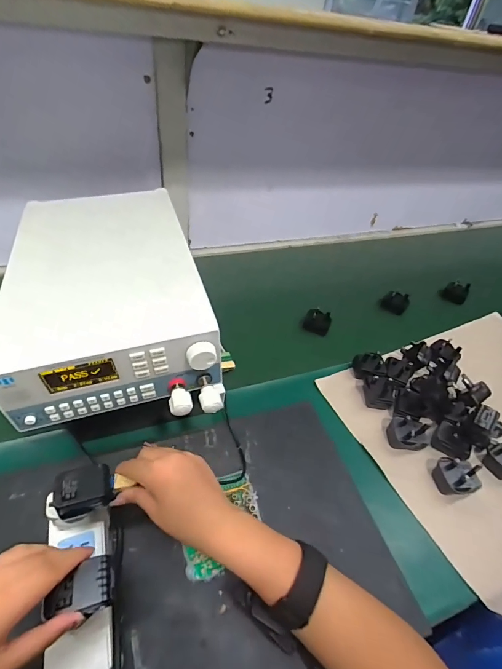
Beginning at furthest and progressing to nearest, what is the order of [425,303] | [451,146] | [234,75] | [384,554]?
[451,146], [425,303], [234,75], [384,554]

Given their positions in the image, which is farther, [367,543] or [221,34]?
[221,34]

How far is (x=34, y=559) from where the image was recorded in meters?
0.267

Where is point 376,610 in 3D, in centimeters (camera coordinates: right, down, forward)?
(10.4, 22.9, 29.0)

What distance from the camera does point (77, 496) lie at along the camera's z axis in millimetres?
332

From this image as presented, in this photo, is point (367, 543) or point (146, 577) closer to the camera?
point (146, 577)

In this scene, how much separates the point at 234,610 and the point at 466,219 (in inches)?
48.61

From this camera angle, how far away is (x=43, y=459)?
432 mm

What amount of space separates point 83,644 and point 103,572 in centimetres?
7.3

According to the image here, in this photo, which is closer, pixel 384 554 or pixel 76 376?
pixel 76 376

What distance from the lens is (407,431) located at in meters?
0.500

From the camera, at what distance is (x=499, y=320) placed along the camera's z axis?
2.322 ft

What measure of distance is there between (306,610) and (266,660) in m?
0.105

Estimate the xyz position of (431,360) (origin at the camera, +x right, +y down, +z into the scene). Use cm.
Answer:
(31.4, 4.4, 60.8)

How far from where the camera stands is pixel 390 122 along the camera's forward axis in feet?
2.893

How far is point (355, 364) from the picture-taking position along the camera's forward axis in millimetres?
598

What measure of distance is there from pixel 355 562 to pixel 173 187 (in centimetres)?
70.8

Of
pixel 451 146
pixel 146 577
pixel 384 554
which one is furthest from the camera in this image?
pixel 451 146

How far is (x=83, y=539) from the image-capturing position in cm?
35.6

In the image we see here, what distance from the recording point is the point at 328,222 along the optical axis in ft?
3.301

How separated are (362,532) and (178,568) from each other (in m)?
0.216

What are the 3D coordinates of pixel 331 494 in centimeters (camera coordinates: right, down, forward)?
(10.5, 20.7, 45.3)

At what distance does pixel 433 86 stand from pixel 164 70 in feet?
2.121
